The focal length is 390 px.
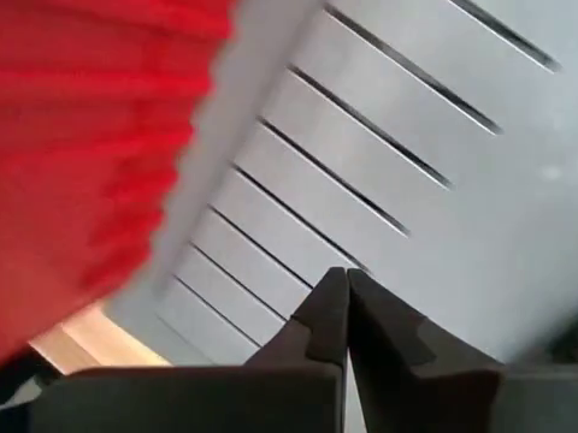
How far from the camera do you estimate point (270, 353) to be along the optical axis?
2.46 inches

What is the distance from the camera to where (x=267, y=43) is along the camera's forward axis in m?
0.20

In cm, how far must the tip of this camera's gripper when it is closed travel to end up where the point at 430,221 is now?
10.7

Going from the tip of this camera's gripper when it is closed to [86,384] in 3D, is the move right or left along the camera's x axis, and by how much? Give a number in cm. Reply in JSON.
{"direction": "left", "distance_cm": 3.5}

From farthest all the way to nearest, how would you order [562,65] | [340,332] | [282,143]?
[282,143] → [562,65] → [340,332]

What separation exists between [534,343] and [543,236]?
6.0cm

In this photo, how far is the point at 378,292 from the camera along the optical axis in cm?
8.7

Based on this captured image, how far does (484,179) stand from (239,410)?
0.18 metres

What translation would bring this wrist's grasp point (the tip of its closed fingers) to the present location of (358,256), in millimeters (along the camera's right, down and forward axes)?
(23, 4, 111)

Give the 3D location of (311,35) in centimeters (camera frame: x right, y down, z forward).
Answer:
(1.1, -8.9, 19.2)

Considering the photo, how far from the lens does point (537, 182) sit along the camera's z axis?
173 millimetres

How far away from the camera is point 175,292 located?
0.28 meters

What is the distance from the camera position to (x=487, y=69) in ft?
0.55

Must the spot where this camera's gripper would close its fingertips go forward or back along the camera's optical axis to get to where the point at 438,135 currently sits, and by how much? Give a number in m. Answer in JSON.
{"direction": "forward", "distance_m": 0.075}

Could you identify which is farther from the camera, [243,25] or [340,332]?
[243,25]

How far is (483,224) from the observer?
18.9cm

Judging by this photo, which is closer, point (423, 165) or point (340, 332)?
point (340, 332)

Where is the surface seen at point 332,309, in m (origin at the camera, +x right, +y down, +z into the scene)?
(0.009, 0.019, 0.079)

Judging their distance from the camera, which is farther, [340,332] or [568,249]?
[568,249]

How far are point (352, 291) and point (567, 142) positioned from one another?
14.0 cm

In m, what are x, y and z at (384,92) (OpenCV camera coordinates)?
(0.047, -0.060, 0.187)

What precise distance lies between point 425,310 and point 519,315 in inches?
1.85

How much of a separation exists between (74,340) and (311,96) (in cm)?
29.8

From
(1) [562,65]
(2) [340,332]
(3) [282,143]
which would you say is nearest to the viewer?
(2) [340,332]

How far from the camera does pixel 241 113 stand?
0.717 ft

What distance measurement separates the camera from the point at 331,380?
0.04 metres

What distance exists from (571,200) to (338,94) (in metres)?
0.12
